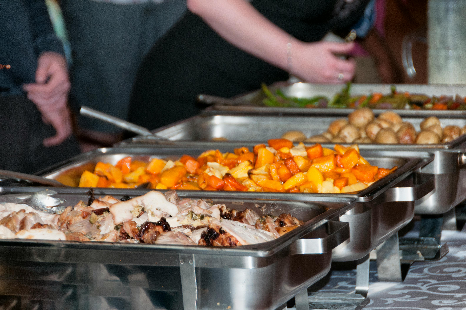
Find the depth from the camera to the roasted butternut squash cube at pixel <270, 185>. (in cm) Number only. 109.1
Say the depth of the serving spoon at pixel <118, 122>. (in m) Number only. 1.296
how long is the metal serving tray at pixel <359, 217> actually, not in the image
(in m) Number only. 0.475
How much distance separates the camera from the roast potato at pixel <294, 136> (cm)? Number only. 139.7
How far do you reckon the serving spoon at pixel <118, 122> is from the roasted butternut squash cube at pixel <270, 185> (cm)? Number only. 31.8
